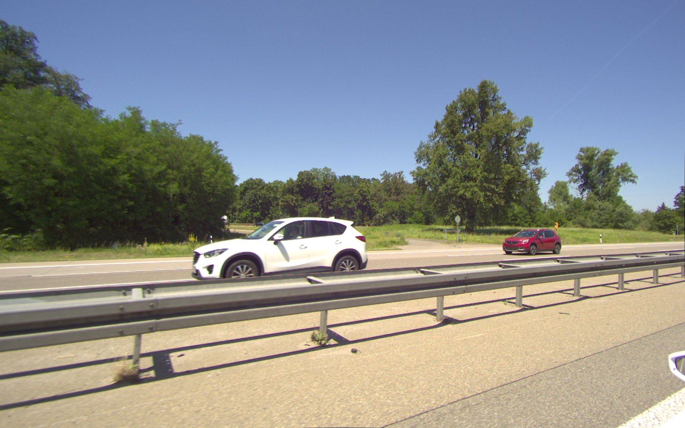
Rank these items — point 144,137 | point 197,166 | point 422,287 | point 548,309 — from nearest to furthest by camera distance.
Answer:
point 422,287, point 548,309, point 144,137, point 197,166

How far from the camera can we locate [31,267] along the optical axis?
40.8 ft

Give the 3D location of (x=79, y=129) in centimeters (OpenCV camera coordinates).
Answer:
(-2290, -722, 3027)

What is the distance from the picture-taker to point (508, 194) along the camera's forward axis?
52.9 m

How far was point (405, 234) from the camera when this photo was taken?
10242 millimetres

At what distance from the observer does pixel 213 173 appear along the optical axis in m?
47.5

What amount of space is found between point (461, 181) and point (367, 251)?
143ft

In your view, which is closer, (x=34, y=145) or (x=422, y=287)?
(x=422, y=287)

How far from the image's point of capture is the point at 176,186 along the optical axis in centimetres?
3897

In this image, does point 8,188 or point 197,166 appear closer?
point 8,188

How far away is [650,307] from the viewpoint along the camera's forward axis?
6167 mm

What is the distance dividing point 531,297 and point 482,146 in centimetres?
4891

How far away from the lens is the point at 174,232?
143 ft

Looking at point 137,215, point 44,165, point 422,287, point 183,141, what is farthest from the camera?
point 183,141

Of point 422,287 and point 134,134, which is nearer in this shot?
point 422,287

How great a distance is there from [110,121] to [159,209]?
32.6ft

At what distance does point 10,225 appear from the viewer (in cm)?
2895

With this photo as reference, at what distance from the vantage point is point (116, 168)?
34197 millimetres

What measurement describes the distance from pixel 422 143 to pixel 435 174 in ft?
22.4

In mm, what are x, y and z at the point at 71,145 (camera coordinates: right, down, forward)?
(-22825, -5702, 29253)

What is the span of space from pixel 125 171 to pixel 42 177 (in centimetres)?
736

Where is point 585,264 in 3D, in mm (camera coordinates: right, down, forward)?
(4828, 924, 7055)

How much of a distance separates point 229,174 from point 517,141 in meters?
42.0
